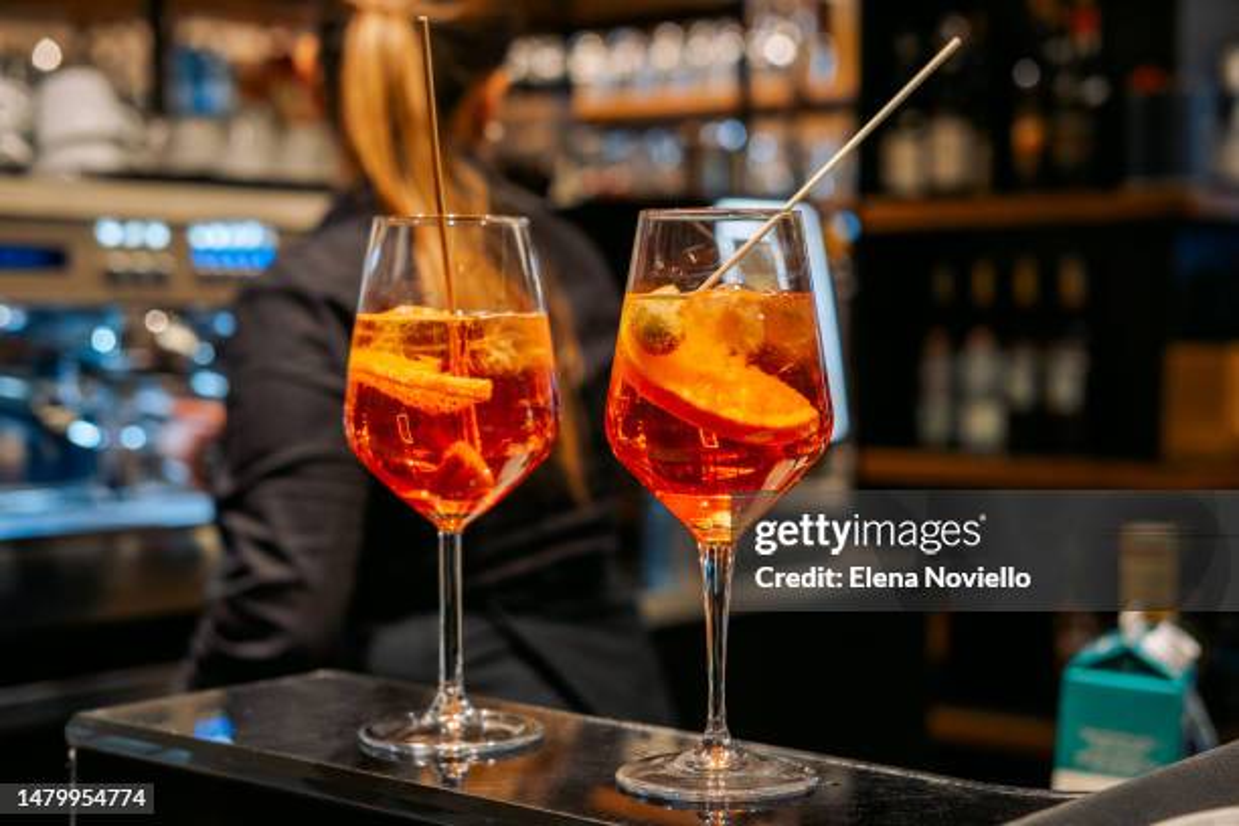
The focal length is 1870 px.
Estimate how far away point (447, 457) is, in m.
1.051
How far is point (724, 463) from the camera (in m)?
0.938
